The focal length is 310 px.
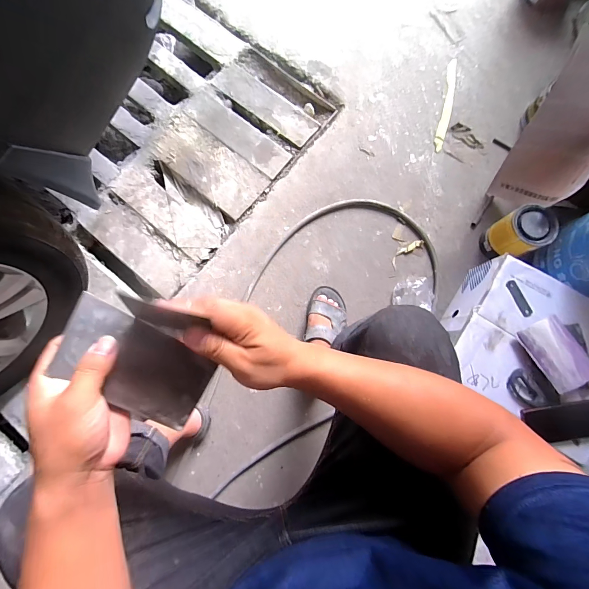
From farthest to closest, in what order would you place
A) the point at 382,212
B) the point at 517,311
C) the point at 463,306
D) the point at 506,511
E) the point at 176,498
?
1. the point at 382,212
2. the point at 463,306
3. the point at 517,311
4. the point at 176,498
5. the point at 506,511

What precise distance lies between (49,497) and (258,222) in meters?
0.786

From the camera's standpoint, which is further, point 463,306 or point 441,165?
point 441,165

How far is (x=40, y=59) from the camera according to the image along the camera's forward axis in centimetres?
43.0

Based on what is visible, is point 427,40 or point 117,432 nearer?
point 117,432

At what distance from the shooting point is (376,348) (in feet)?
1.286

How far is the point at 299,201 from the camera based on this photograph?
93.9 cm

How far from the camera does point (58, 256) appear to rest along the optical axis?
67.5 cm

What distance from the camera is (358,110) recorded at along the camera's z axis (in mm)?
1010

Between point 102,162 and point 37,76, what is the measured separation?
0.590 meters

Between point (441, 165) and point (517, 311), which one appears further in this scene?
point (441, 165)

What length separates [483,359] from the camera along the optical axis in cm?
68.9

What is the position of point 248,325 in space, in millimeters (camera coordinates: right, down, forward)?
(-40, 26, 271)

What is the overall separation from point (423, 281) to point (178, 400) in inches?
27.61

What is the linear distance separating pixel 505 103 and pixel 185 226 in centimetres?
112.1

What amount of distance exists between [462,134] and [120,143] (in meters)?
1.272

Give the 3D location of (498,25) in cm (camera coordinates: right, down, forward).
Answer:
(71.0, -93.4, 108.8)

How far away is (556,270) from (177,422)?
939 mm

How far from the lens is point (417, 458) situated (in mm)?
314

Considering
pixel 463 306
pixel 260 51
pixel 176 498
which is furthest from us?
pixel 260 51

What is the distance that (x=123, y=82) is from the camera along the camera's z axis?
606 mm

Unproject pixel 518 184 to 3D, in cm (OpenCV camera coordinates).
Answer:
(66.6, -32.7, 93.4)

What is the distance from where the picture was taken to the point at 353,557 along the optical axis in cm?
28.6
